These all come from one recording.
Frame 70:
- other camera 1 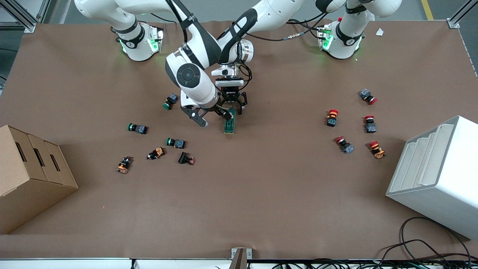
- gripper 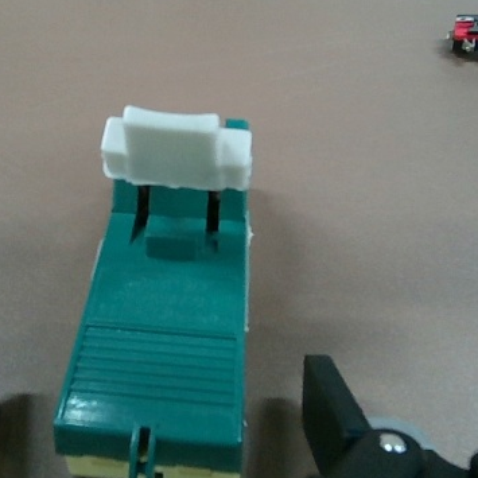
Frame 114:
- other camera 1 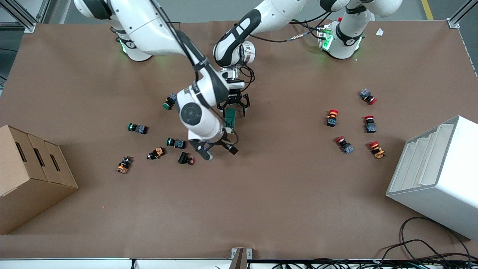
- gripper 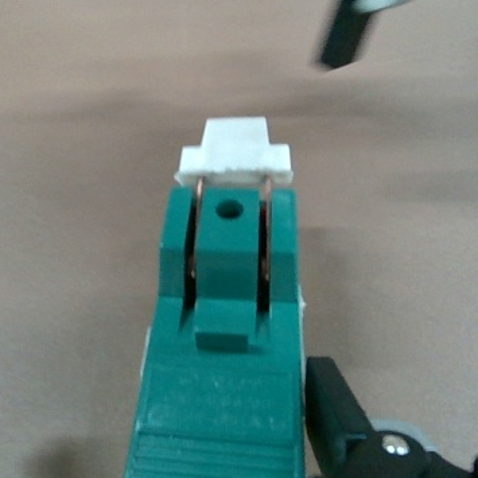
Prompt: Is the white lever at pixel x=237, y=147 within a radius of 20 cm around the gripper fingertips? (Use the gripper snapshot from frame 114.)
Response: Yes

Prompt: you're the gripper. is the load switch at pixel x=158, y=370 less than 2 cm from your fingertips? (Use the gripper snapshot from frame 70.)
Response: No

